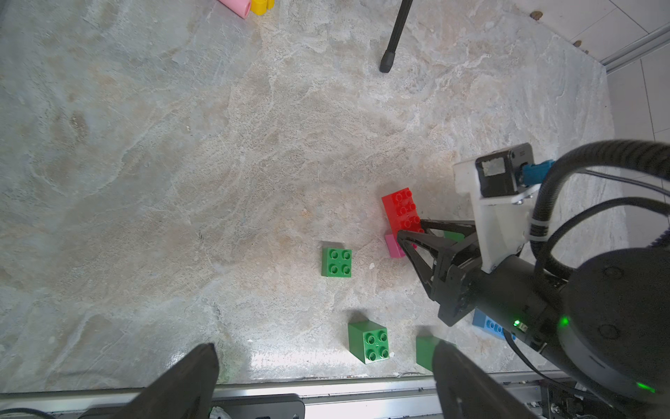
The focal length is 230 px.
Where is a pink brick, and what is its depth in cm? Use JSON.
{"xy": [392, 247], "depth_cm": 31.4}
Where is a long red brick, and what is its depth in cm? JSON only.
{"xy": [400, 207], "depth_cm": 30.7}
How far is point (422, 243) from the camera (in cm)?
25.6
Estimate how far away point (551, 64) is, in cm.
52.4
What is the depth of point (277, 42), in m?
0.303
